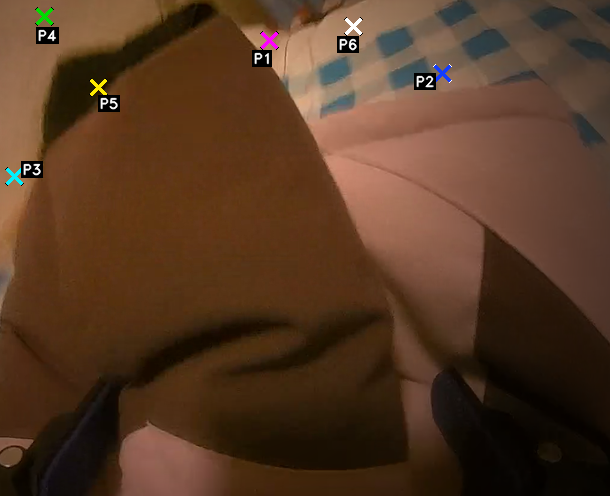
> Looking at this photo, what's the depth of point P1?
Approximately 73.6 centimetres
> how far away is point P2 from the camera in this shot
Approximately 40.1 centimetres
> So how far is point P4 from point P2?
Approximately 112.2 centimetres
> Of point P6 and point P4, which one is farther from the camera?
Point P4
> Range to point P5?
Approximately 71.4 centimetres
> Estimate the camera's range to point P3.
Approximately 66.5 centimetres
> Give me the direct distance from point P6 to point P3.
Approximately 80.8 centimetres
